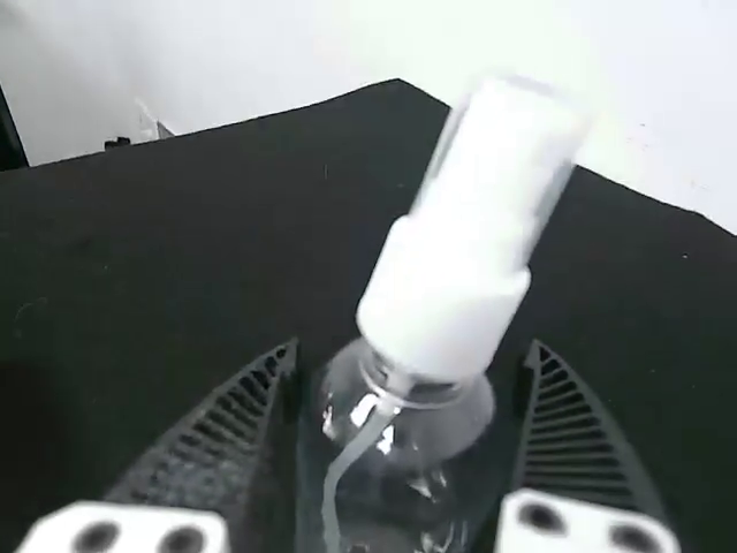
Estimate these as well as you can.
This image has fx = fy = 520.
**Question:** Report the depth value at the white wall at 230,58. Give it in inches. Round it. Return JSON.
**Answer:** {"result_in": 32}

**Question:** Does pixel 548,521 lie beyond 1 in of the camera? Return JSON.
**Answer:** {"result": true}

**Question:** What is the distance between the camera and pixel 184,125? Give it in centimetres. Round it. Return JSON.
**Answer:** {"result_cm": 109}

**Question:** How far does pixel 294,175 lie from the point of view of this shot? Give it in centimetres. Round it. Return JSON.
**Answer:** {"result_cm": 35}

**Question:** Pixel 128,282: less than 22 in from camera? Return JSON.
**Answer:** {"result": true}

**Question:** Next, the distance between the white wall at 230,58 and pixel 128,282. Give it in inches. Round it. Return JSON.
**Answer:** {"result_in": 26}

